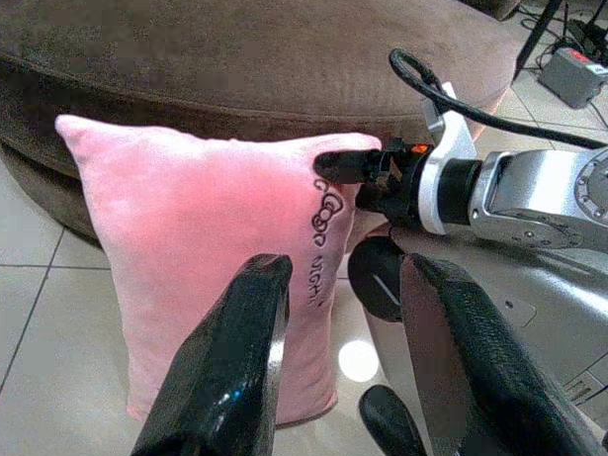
In this photo, of point <131, 361> and point <466, 379>, the more distant one is point <131, 361>.
Point <392, 256> is at a depth of 372 millimeters.
From the viewpoint of this photo, point <180, 39> is 370 millimeters away.
distance from point <392, 256> to point <604, 232> is roughly 180 millimeters
